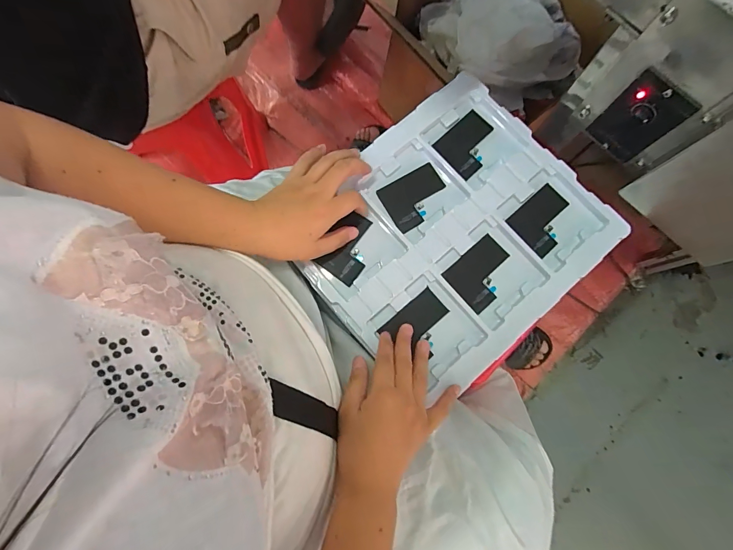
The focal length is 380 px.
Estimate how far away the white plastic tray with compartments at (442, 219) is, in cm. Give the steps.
Edge pixels: (355, 339), (547, 149)
True size: about 31.3 cm
Size in pixels = sqrt((547 - 355)^2 + (339 - 149)^2) = 270 px
Depth = focal length * true size / size in pixels = 380 * 31.3 / 270 = 44.1 cm
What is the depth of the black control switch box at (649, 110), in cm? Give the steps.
Edge pixels: (609, 152), (675, 86)
True size: about 9.4 cm
Size in pixels = sqrt((675 - 609)^2 + (152 - 86)^2) = 93 px
Depth = focal length * true size / size in pixels = 380 * 9.4 / 93 = 38.4 cm
